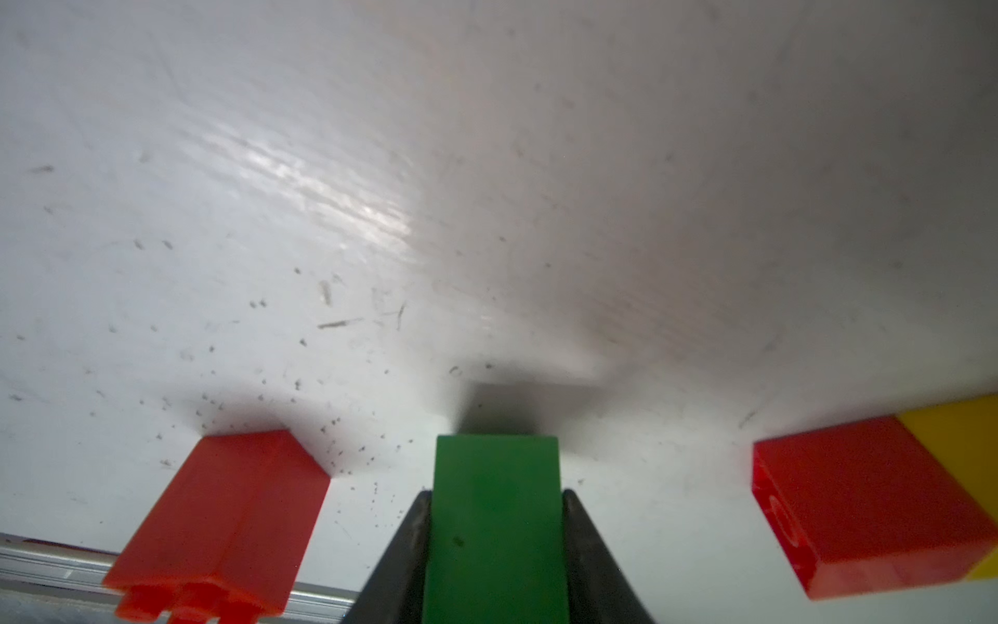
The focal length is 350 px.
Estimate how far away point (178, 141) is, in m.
0.061
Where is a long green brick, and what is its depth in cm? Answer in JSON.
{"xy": [497, 549], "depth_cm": 8.1}
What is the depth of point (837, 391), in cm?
10.0
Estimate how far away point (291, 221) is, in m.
0.070
